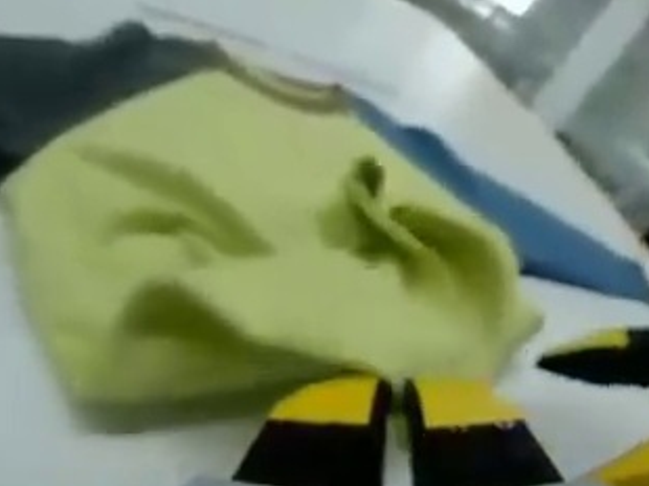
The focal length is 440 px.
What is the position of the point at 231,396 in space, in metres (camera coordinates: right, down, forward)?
(-0.036, 0.058, 0.158)

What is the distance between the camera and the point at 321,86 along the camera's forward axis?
356 millimetres

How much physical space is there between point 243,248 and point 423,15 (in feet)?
3.208

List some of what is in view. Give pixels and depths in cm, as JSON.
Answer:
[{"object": "sweatshirt", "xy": [252, 246], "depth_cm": 19.3}]

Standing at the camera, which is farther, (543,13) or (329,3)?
(543,13)

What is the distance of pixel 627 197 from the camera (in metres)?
1.891

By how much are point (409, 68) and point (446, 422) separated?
553 millimetres

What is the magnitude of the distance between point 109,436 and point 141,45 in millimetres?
244

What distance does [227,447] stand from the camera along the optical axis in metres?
0.142

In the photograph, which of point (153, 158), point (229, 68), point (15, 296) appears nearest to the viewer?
point (15, 296)

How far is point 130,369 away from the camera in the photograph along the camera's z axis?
0.133 m

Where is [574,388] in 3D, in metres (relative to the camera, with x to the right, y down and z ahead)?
(0.162, 0.103, 0.253)

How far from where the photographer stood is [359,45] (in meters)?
0.514

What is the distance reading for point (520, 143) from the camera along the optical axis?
582mm

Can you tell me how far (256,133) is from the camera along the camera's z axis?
0.871 ft

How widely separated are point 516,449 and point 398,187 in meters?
0.247

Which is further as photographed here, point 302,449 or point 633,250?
point 633,250

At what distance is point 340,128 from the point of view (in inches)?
12.67
